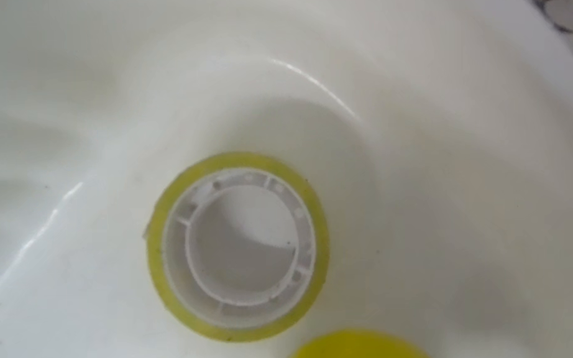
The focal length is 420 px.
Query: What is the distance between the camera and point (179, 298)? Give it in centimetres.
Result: Looks like 10.1 cm.
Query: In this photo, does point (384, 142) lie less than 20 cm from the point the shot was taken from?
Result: Yes.
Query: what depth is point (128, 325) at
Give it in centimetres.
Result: Depth: 11.4 cm.
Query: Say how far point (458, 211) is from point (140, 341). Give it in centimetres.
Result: The distance is about 9.1 cm.
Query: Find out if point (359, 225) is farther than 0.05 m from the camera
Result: Yes.
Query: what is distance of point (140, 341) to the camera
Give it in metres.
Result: 0.114 m from the camera.
